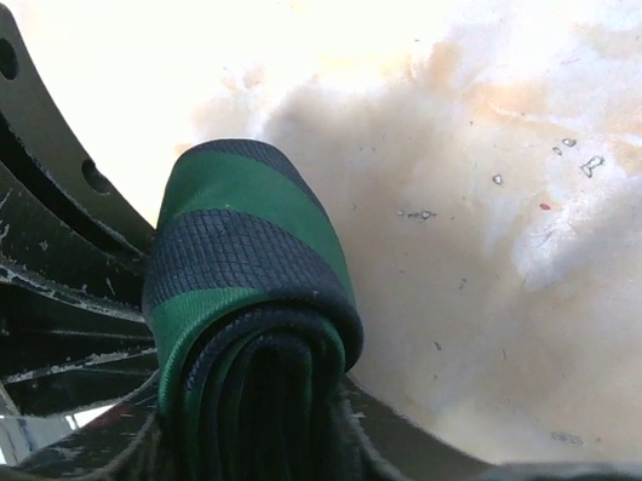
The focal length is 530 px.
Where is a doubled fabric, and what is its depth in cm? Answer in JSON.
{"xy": [247, 290], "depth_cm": 9.3}
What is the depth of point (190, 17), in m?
0.185
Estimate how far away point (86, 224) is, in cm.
12.4
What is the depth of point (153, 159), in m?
0.211
